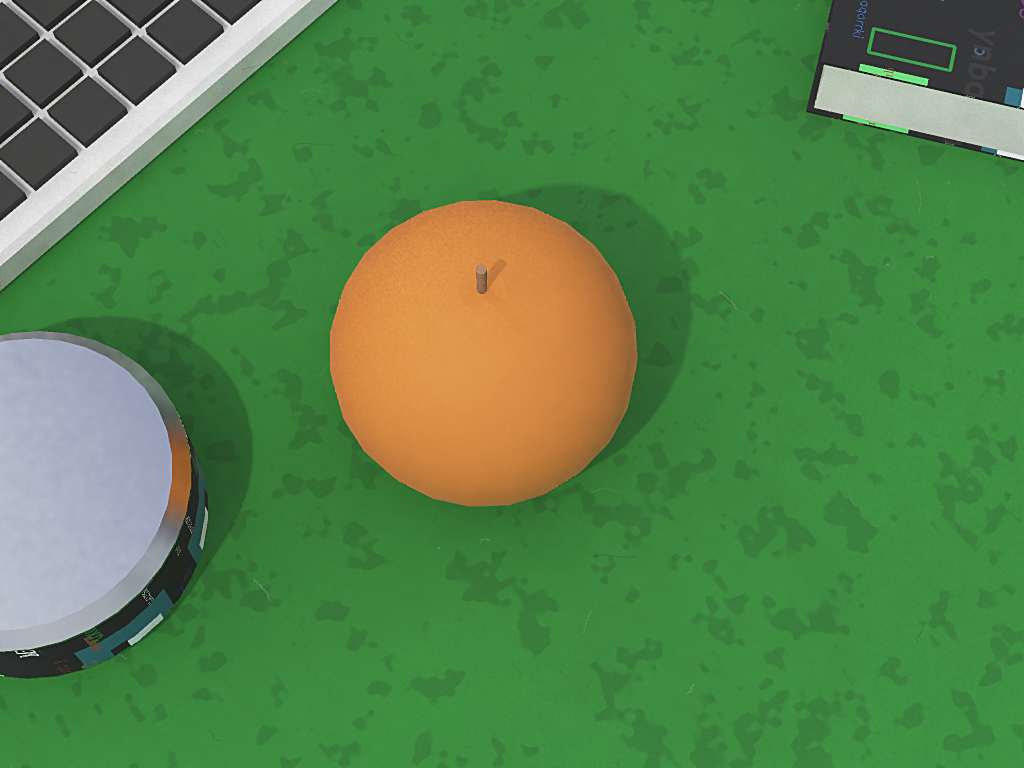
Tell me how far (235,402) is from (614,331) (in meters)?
0.116

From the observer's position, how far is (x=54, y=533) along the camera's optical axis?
41.6 centimetres

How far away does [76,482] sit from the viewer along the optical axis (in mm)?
421

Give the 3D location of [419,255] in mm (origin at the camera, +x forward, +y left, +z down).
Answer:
(409, 22, -31)

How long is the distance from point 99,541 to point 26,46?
16.4 centimetres

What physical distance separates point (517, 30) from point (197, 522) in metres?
0.184

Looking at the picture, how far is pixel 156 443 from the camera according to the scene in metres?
0.426

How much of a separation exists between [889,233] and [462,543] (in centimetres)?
15.4

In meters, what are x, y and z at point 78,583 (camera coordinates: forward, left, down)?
(0.411, 0.105, 0.048)

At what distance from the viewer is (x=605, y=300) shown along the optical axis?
0.414m

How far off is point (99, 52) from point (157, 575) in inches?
6.50

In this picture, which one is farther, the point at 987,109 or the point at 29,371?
the point at 987,109

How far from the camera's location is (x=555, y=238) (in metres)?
0.415

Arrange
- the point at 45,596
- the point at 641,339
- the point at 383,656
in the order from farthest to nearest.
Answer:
the point at 641,339
the point at 383,656
the point at 45,596

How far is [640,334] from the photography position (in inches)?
18.78

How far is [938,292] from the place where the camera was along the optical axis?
483 millimetres

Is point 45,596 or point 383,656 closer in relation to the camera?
point 45,596

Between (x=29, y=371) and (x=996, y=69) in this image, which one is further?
(x=996, y=69)

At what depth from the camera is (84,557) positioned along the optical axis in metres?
0.414

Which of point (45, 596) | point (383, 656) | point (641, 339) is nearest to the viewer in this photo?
point (45, 596)

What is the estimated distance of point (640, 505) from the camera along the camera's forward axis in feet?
1.498

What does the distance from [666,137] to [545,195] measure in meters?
0.041

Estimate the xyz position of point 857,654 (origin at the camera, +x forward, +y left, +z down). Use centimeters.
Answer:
(44.0, -8.9, 7.0)
